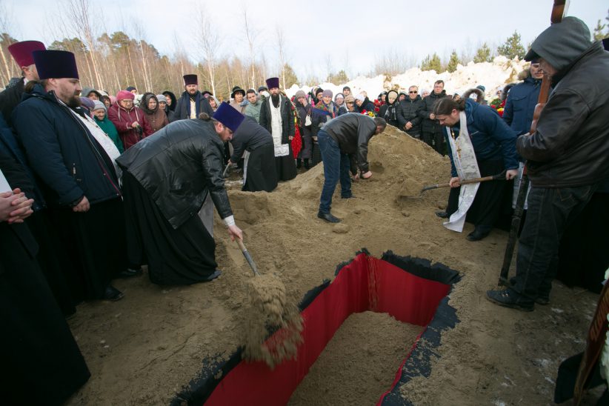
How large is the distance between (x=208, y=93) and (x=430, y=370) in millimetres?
8930

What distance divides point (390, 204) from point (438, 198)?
2.26 feet

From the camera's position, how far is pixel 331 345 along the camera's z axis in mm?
2990

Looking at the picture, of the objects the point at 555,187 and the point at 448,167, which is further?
the point at 448,167

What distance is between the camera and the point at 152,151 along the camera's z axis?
2404mm

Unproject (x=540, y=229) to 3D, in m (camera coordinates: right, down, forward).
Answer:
(1.62, 0.18, 2.13)

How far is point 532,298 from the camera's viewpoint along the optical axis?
89.9 inches

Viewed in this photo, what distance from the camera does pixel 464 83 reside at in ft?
71.7

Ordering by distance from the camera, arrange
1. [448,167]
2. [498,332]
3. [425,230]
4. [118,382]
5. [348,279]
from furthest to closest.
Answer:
[448,167]
[425,230]
[348,279]
[498,332]
[118,382]

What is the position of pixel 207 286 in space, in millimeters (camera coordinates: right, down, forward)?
(-848, 731, 2723)

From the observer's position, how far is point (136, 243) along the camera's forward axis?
2576 mm

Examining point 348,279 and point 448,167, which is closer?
point 348,279

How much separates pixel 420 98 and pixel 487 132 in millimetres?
4742

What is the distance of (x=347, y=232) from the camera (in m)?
3.78

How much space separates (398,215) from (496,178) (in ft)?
4.23

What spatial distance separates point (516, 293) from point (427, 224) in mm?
1552

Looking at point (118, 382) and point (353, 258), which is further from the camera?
point (353, 258)

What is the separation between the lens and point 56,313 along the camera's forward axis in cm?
168

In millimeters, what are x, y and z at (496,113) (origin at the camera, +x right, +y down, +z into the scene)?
(1925, -898, 3119)

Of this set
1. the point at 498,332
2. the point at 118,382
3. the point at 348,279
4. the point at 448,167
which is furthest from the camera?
the point at 448,167

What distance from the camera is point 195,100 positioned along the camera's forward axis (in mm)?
6156

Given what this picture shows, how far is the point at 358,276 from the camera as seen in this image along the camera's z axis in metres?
3.30

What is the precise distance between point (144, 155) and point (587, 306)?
11.8 ft
